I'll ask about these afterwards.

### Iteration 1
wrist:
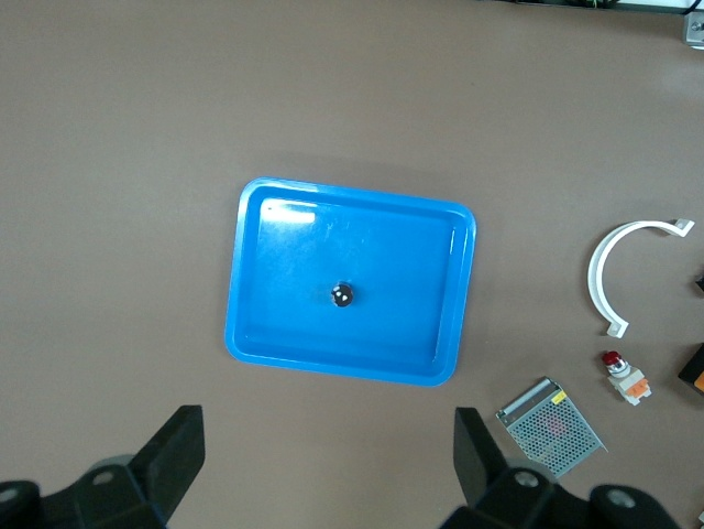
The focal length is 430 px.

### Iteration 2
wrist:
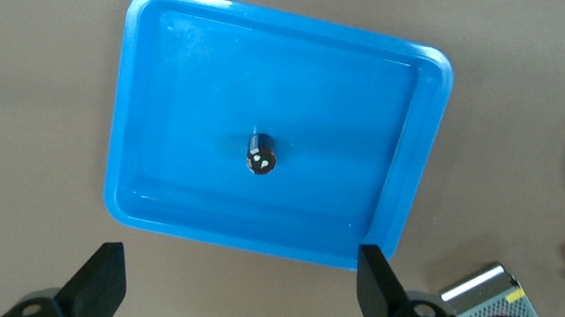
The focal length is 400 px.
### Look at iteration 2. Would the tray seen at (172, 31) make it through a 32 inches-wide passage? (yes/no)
Yes

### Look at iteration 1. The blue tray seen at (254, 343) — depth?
24.8 inches

